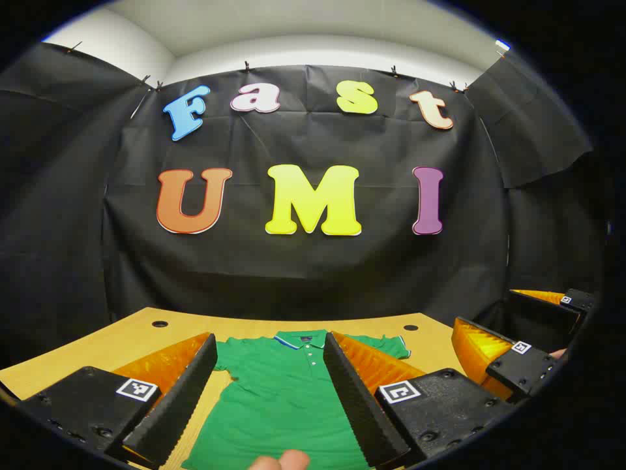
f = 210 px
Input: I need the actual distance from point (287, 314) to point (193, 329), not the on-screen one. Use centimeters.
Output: 33.0 centimeters.
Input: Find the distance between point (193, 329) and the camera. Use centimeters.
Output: 47.9 centimeters.
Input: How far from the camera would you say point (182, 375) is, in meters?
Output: 0.060 meters.
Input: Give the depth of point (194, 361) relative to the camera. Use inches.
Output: 2.9 inches.
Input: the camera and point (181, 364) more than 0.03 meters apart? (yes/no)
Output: Yes.
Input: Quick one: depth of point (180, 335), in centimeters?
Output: 43.1 centimeters.
